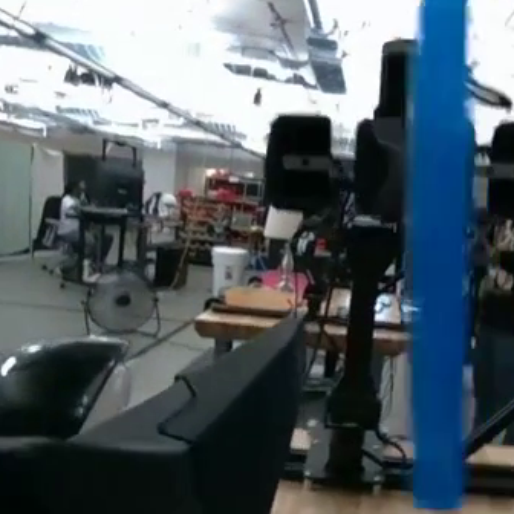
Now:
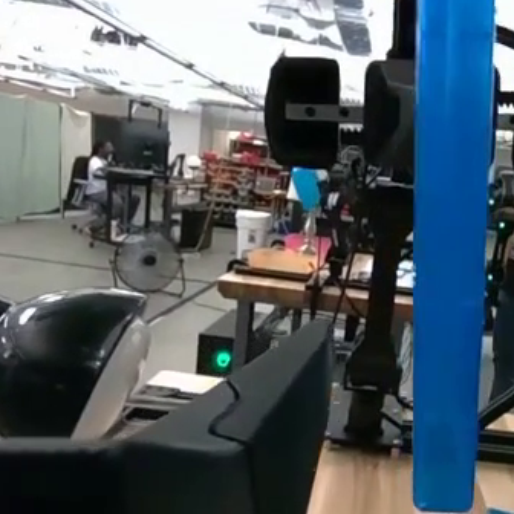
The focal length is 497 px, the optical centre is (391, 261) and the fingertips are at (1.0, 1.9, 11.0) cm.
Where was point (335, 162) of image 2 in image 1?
[326, 206]
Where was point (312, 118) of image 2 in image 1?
[307, 168]
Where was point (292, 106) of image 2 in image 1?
[289, 157]
